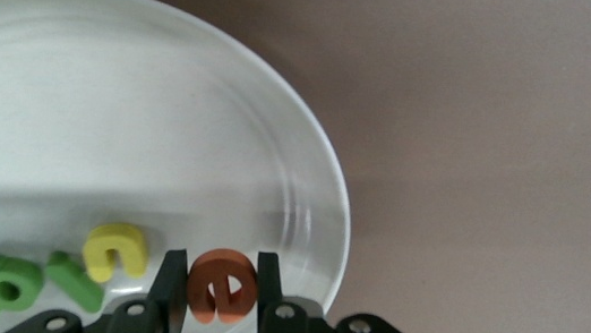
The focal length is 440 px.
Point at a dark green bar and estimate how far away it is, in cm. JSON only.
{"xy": [74, 282], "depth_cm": 18.5}
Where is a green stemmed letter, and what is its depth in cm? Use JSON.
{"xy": [8, 284], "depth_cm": 18.9}
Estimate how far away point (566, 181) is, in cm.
19.3
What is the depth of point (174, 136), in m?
0.17
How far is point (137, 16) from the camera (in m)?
0.14
